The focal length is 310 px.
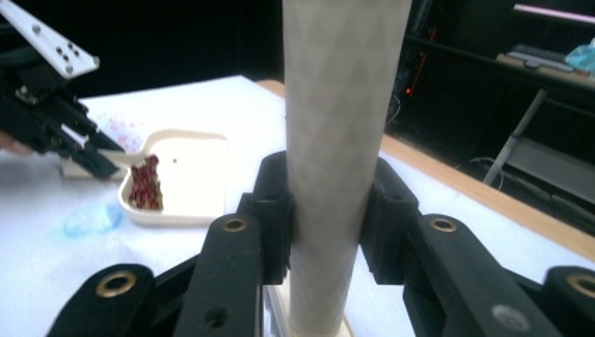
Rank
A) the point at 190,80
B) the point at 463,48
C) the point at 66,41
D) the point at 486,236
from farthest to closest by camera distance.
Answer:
the point at 463,48, the point at 190,80, the point at 486,236, the point at 66,41

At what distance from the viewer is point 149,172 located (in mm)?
347

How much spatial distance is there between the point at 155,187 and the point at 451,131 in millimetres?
1765

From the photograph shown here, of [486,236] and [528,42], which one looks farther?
[528,42]

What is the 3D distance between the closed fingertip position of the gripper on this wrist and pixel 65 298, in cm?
23.7

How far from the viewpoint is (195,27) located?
1.210 metres

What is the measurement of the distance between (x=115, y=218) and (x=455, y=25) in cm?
197.7

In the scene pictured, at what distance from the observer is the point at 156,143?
0.413 metres

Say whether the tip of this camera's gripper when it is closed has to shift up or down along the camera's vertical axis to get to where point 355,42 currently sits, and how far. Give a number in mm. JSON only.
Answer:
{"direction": "up", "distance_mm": 32}

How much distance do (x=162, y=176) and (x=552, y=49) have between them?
1.751 m

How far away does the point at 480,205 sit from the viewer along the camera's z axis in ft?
1.323

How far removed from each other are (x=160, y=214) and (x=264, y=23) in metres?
1.384

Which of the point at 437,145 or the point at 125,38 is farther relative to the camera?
the point at 437,145

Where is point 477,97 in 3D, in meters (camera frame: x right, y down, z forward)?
(0.937, -0.371, 1.562)

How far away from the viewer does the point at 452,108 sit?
170.6 cm

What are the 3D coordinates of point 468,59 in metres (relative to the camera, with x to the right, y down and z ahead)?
(0.560, -0.358, 0.987)

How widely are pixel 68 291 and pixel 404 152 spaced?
491mm

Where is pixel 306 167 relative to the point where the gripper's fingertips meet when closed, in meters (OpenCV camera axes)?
(-0.006, -0.009, -0.035)

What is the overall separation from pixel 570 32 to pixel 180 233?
1.766 m

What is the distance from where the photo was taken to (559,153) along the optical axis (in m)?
1.335

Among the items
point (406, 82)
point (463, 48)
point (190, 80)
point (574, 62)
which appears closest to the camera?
point (574, 62)

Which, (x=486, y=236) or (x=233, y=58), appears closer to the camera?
(x=486, y=236)

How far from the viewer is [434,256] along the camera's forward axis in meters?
0.062

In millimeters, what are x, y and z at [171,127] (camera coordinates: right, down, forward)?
(-190, -65, 464)

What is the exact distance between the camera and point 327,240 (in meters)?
0.088

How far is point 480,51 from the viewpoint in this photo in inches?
64.17

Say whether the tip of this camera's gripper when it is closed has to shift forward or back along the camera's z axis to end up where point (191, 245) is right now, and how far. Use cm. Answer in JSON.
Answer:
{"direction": "forward", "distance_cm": 17.6}
